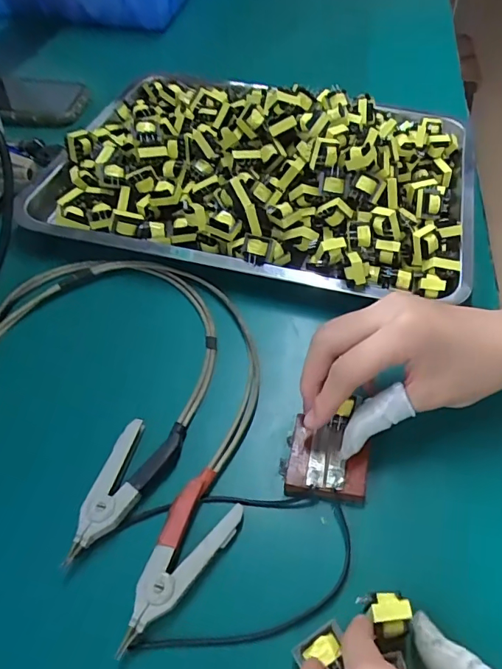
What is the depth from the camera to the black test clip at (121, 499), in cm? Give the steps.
Edges: (186, 427), (65, 564)
True span across the view ≈ 10.6 cm
Span in pixels = sqrt((186 - 65)^2 + (564 - 427)^2) = 183 px
Focal length ≈ 460 px
Depth = focal length * true span / span in pixels = 460 * 10.6 / 183 = 26.6 cm
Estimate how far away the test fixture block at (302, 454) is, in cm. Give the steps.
Edges: (288, 455), (368, 466)
True span across the view ≈ 5.0 cm
Span in pixels = sqrt((368 - 288)^2 + (466 - 455)^2) = 81 px
Depth = focal length * true span / span in pixels = 460 * 5.0 / 81 = 28.4 cm
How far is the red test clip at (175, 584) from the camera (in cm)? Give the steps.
Edges: (237, 504), (116, 657)
True span across the view ≈ 10.8 cm
Span in pixels = sqrt((237 - 116)^2 + (657 - 504)^2) = 195 px
Depth = focal length * true span / span in pixels = 460 * 10.8 / 195 = 25.5 cm
